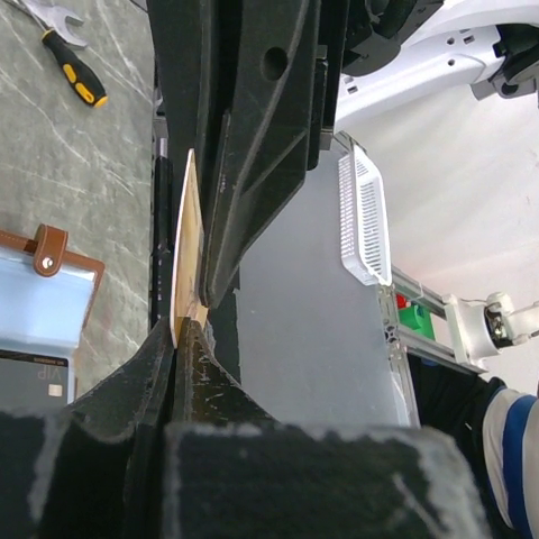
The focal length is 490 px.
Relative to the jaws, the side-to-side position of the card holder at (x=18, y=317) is 131 mm to the left.
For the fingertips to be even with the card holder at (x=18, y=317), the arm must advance 119 mm.
